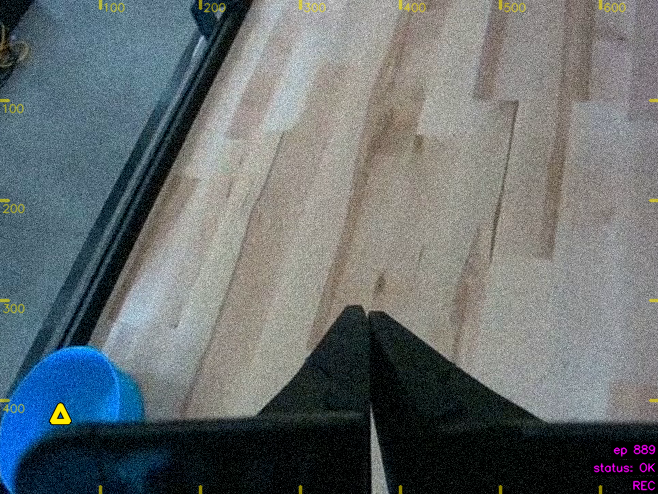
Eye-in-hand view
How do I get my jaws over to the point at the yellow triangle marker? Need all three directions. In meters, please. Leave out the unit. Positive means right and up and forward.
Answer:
-0.260, -0.223, 0.232
